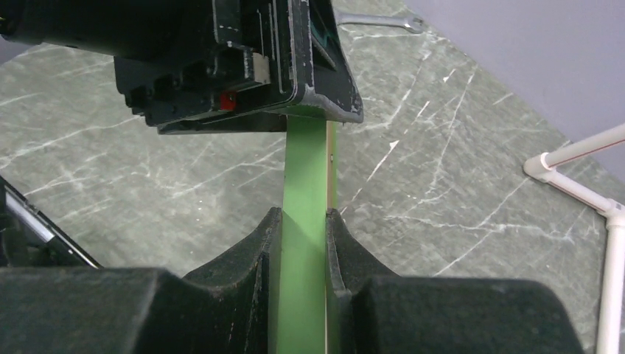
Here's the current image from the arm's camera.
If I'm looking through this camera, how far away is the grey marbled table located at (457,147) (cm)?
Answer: Estimated at 57.6 cm.
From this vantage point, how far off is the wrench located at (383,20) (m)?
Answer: Estimated at 0.628 m.
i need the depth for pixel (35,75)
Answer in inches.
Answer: It's about 17.8 in away.
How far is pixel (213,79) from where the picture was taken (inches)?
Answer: Its depth is about 4.3 in.
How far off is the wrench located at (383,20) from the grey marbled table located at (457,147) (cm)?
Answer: Around 28.9 cm.
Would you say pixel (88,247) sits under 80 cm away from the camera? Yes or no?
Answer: Yes
